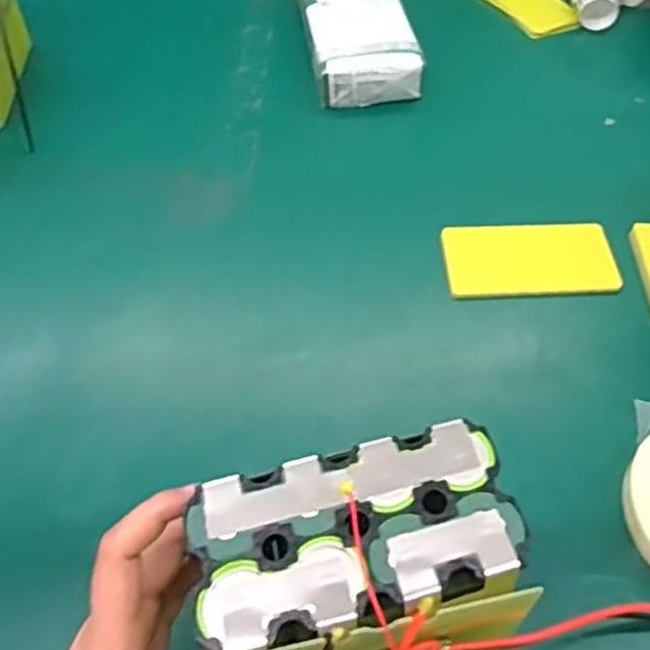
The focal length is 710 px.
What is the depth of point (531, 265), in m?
0.59
